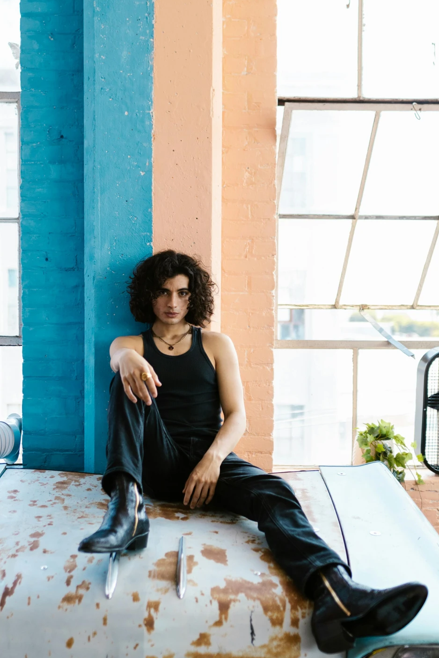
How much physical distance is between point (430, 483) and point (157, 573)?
185 centimetres

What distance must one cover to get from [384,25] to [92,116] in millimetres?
1662

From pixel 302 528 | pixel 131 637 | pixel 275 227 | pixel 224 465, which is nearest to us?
pixel 131 637

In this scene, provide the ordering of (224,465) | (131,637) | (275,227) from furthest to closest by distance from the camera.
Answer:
1. (275,227)
2. (224,465)
3. (131,637)

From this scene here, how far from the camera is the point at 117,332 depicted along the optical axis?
2.67 m

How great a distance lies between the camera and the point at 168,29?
8.67ft

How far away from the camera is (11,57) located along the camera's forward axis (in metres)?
3.29

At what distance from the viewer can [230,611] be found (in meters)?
1.62

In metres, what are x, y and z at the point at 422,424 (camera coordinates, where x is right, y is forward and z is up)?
(0.91, 3.14, -0.43)

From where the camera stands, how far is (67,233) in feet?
9.64

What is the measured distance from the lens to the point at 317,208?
138 inches

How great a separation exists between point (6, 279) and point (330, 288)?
1.67 metres

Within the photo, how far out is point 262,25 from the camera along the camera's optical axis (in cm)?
309

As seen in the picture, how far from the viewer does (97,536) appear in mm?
1719

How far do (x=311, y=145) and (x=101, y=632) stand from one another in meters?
2.55

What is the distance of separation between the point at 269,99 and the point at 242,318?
3.26ft

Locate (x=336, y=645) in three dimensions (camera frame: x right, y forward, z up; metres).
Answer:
(0.27, 1.59, -0.73)

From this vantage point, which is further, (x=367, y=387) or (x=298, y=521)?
(x=367, y=387)

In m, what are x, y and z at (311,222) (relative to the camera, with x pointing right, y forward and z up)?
(0.46, 3.51, 0.54)

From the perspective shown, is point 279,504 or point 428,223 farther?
point 428,223

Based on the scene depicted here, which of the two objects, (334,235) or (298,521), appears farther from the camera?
(334,235)

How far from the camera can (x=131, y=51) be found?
8.64ft

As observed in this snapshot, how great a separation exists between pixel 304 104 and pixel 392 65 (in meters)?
0.50
